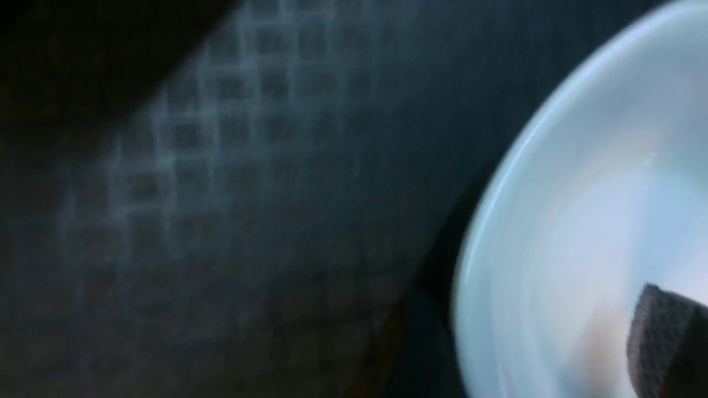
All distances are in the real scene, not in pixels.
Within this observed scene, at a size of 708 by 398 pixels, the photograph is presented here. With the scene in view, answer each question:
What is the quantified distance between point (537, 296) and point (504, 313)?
0.046 feet

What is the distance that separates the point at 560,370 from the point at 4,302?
5.31 inches

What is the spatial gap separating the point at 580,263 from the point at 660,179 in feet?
0.118

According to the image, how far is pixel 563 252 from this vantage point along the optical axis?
137 mm

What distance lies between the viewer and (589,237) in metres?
0.138

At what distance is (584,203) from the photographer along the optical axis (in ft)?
0.451

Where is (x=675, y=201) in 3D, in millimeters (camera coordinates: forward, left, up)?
(146, -93, 1)

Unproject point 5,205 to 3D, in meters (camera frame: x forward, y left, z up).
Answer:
(0.111, 0.077, 0.000)

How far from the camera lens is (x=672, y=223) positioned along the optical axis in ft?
0.476

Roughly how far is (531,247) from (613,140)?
0.038 metres

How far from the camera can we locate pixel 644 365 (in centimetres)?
11.8

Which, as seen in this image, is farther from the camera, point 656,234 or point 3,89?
point 656,234

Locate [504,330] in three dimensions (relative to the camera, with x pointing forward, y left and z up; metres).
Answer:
(0.126, -0.037, -0.032)

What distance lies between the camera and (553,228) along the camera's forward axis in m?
0.135

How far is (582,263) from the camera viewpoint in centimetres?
13.8

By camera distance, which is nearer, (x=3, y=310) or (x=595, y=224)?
(x=3, y=310)

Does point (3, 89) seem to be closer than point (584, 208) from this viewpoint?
Yes

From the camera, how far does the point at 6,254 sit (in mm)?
110

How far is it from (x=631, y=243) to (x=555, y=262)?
0.025 metres

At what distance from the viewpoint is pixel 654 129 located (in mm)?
141
